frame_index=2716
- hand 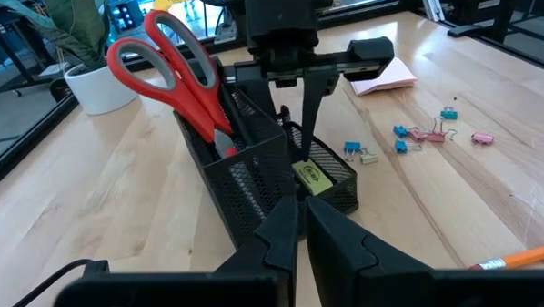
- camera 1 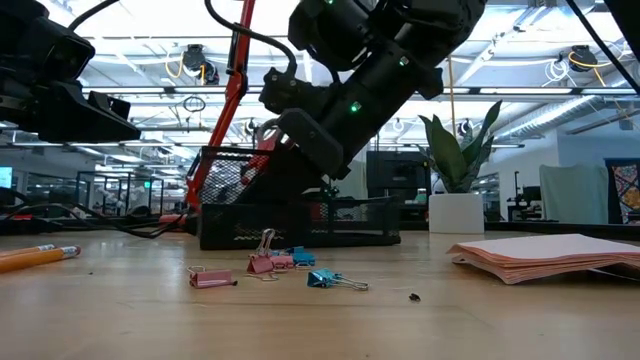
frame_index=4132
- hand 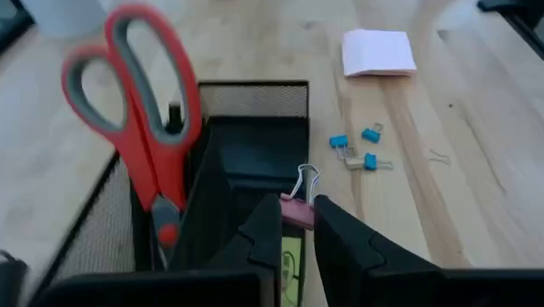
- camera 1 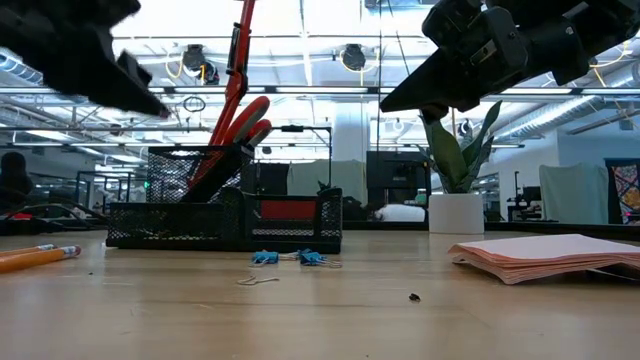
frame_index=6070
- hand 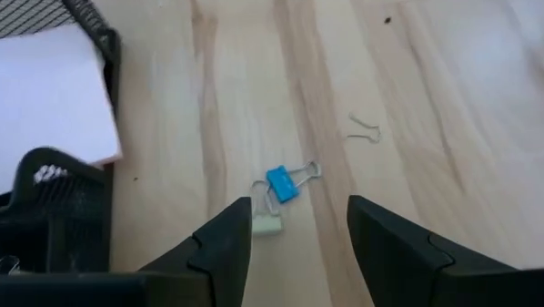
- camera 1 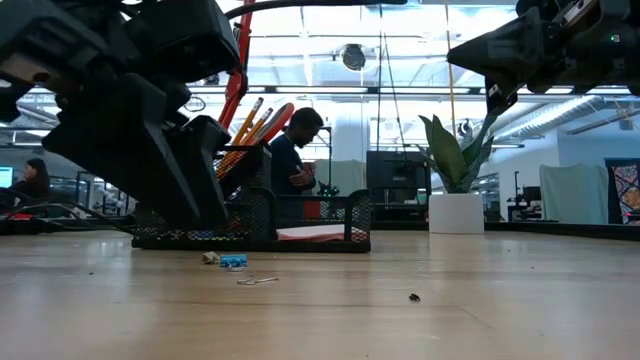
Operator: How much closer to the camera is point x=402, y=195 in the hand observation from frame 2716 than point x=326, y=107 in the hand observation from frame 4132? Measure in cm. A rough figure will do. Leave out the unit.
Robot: 6
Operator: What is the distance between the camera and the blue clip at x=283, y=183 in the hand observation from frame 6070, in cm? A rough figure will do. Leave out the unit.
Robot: 14
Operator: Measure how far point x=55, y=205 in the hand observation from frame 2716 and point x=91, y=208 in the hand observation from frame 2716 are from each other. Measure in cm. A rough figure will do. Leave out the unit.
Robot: 5
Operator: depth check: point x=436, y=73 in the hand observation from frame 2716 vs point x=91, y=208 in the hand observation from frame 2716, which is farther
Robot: point x=436, y=73 in the hand observation from frame 2716
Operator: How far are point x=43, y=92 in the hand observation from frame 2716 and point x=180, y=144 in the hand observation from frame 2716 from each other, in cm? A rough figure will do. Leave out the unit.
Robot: 458
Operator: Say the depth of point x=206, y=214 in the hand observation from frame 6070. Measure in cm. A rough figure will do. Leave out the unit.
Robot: 13
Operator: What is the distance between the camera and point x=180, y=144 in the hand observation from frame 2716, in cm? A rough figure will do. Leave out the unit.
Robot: 39
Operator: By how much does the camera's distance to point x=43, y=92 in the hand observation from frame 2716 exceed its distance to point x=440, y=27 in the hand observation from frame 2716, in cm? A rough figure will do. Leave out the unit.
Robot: 329
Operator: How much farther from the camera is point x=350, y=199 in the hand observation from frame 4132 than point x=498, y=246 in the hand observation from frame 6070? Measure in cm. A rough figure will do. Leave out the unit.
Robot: 11
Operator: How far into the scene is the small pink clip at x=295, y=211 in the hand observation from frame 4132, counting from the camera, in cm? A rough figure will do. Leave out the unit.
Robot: 10
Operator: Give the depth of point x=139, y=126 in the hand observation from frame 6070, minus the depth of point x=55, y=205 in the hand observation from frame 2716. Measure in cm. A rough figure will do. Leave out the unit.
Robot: -18
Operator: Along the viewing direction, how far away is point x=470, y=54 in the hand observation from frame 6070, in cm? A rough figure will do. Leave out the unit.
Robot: 16
